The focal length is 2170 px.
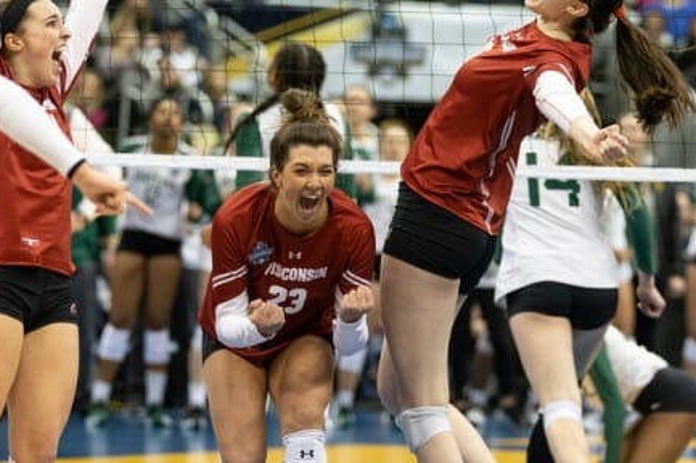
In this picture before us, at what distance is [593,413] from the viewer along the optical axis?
1717 centimetres

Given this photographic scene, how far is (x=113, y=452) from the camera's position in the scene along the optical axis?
14.0 m

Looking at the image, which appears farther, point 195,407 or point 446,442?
point 195,407

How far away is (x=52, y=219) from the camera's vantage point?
7336 mm

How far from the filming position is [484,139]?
758 centimetres

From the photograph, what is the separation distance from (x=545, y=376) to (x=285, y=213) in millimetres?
2126

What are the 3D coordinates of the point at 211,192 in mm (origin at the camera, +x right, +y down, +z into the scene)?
(-950, -274, 15127)

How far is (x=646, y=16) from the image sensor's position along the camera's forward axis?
1824cm

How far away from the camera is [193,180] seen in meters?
15.1

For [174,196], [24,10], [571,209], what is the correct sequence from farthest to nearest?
[174,196] → [571,209] → [24,10]

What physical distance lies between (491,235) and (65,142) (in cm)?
227

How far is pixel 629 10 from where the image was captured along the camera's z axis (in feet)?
61.6

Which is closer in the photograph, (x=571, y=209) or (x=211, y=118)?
(x=571, y=209)

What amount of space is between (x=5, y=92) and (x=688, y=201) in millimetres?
12226

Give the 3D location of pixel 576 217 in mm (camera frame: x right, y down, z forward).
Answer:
(1028, -61, 9766)

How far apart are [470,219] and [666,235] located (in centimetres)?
1027

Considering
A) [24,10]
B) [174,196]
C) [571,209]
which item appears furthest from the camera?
[174,196]

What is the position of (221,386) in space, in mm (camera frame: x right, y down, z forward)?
(-455, 556, 7828)

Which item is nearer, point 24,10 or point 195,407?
point 24,10

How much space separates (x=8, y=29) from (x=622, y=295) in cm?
853

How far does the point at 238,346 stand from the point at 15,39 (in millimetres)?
1326

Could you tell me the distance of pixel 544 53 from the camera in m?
7.39

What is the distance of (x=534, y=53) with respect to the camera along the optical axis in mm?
7415
